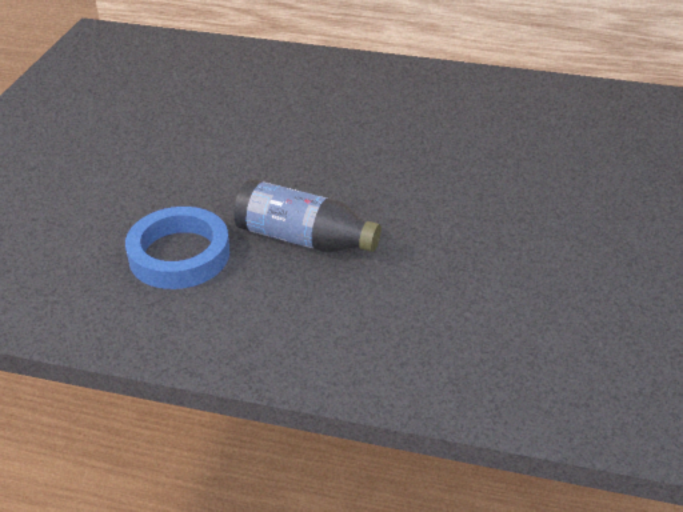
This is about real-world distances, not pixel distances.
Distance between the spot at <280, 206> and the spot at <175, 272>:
0.13 meters
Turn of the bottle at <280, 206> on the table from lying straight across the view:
23°
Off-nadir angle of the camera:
49°
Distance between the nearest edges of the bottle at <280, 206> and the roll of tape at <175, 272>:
0.01 meters
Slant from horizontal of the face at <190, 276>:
89°
